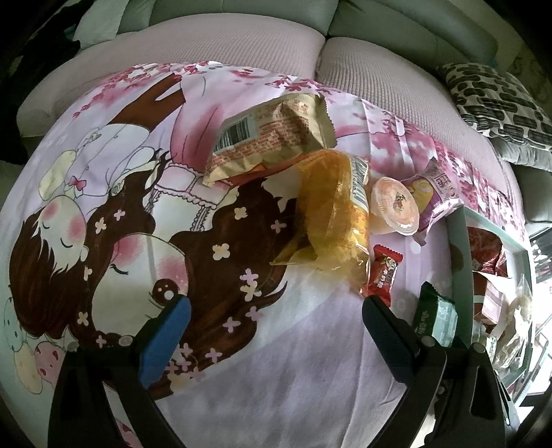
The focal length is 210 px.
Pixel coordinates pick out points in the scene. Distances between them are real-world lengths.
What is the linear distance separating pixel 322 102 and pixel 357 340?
0.17 metres

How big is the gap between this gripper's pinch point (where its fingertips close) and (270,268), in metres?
0.02

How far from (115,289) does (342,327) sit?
16.5cm

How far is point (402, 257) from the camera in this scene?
14.5 cm

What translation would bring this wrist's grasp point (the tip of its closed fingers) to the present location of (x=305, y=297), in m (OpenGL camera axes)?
(0.021, -0.006, -0.007)

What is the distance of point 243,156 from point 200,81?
16.9 cm

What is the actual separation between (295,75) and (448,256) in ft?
1.17

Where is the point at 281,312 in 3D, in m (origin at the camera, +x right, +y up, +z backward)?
(0.004, -0.049, -0.132)

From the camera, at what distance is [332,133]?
0.358 feet

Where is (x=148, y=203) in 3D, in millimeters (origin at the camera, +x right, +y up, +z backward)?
(-99, 26, -143)

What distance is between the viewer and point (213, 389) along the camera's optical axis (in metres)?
0.11

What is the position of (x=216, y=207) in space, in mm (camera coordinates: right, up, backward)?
(-43, 22, -150)

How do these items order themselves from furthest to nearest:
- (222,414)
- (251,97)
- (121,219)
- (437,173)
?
(251,97) → (437,173) → (121,219) → (222,414)

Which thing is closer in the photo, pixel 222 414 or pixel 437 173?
pixel 222 414

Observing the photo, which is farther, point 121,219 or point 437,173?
point 437,173

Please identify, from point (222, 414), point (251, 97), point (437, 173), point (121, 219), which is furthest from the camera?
point (251, 97)

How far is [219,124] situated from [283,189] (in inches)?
3.56

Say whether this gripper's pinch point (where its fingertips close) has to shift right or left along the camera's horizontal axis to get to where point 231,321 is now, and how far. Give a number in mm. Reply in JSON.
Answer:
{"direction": "left", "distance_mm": 28}

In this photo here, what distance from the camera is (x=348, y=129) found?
20.0cm

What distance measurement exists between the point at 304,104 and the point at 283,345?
0.15m

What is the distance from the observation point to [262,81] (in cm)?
21.2

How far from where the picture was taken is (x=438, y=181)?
15.3 cm

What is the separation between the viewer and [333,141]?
10.7 cm

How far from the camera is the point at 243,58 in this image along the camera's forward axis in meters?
0.27

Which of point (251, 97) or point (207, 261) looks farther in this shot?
point (251, 97)

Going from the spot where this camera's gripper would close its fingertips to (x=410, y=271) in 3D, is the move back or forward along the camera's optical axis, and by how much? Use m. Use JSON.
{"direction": "forward", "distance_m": 0.023}

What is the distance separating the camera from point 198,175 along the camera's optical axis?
0.16 meters
